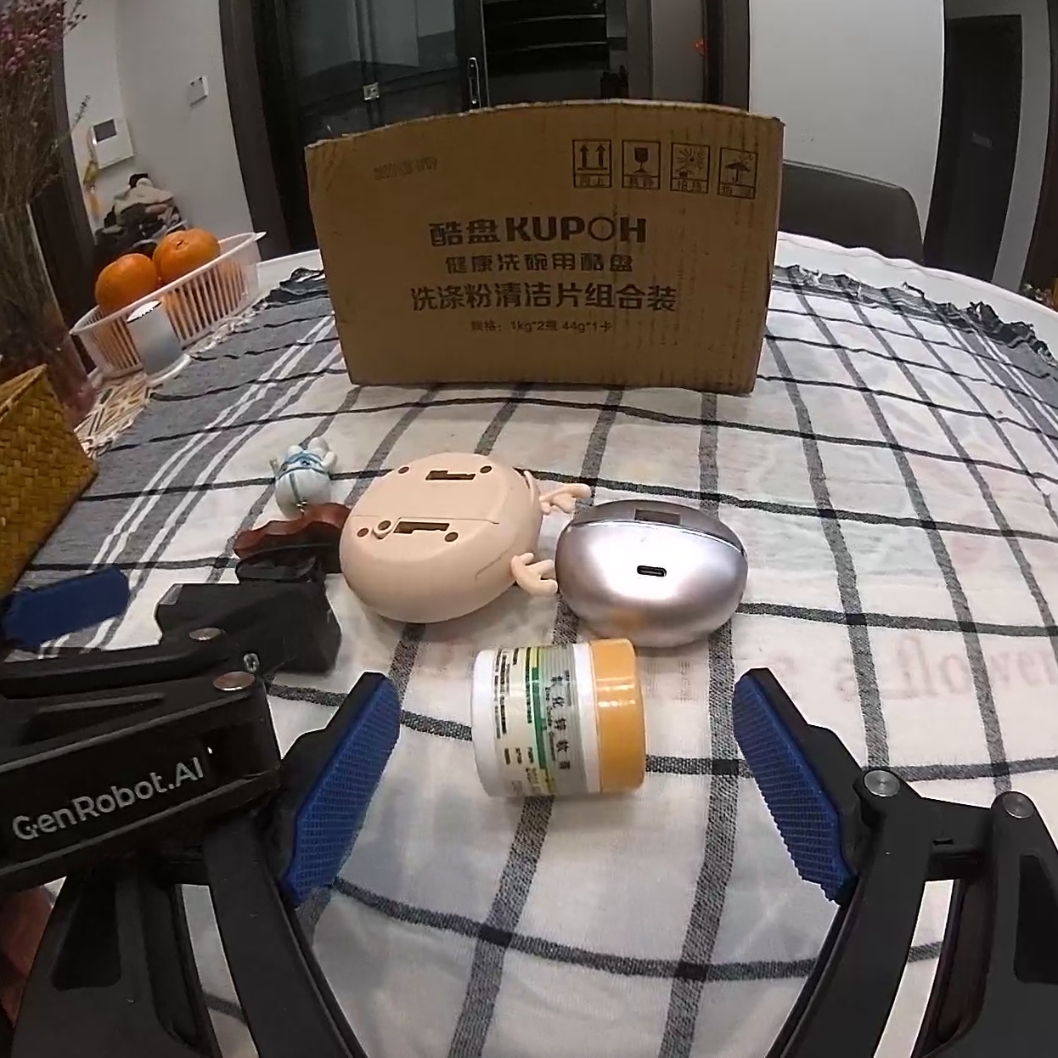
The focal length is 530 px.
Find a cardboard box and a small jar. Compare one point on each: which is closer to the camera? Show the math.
Cardboard box: pixel (544, 243), depth ≈ 21.5 cm
Small jar: pixel (558, 715), depth ≈ 11.2 cm
Comparison: 11.2 < 21.5
Closer: small jar
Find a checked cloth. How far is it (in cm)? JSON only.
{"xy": [978, 592], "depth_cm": 16.9}
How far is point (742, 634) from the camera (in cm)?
16.7
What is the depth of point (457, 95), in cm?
110.2
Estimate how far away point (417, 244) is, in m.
0.219
